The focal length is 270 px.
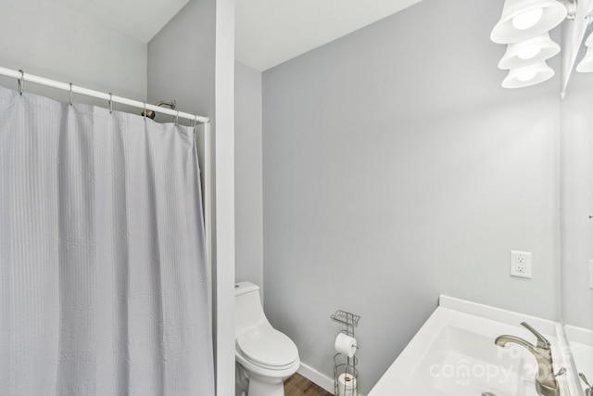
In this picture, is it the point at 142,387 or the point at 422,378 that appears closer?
the point at 422,378

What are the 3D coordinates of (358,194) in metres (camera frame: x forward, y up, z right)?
(1.82, 0.03, 0.42)

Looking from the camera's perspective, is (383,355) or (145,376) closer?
(145,376)

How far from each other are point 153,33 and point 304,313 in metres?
2.35

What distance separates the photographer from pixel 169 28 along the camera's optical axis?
1729mm

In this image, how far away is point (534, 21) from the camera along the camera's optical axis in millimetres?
938

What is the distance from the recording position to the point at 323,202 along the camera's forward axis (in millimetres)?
2002

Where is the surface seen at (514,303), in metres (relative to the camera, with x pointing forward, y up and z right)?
(1.26, -0.50, 1.04)

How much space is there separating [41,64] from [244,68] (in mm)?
1338

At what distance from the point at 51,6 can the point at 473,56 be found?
7.80 feet

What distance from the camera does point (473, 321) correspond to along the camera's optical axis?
4.24 ft

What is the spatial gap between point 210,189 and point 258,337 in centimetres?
119

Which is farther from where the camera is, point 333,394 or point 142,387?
point 333,394

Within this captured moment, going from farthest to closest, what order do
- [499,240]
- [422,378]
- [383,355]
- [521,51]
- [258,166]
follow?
[258,166]
[383,355]
[499,240]
[521,51]
[422,378]

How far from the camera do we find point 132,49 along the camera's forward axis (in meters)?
1.89

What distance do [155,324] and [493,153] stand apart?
1.79 metres

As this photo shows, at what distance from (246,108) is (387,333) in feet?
6.69

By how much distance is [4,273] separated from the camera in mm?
859

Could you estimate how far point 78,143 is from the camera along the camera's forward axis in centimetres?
102

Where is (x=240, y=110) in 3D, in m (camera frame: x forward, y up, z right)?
(2.29, 0.75, -0.48)

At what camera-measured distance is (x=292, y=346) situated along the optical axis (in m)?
1.81

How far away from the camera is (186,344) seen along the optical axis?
4.06 feet

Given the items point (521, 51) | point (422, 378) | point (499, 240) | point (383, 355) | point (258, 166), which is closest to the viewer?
point (422, 378)
